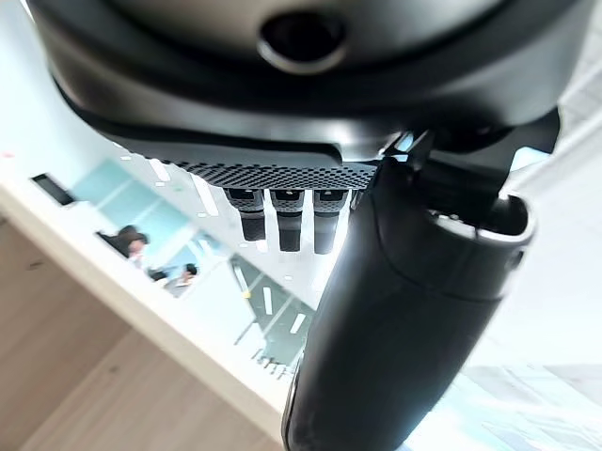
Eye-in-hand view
How far apart, point to point, are the surface at 264,161 and the surface at 522,247?
Options: 0.118 meters | 0.055 meters | 0.012 meters | 0.026 meters
0.055 meters
What's the depth of the surface at 264,161 in this frame?
Options: 0.067 meters | 0.010 meters | 0.036 meters | 0.019 meters
0.067 meters
Let me check the distance from the surface at 409,362 to the surface at 395,221.
Options: 0.032 meters | 0.017 meters
0.032 meters
the depth at the surface at 356,365?
Options: 0.066 meters | 0.320 meters | 0.112 meters | 0.189 meters
0.066 meters
What's nearer the camera in this picture, the surface at 522,247 or the surface at 276,170?
Options: the surface at 276,170 | the surface at 522,247
the surface at 522,247
How far is the surface at 409,362 from where the picture was taken?
Options: 0.062 meters | 0.033 meters | 0.119 meters | 0.227 meters
0.062 meters
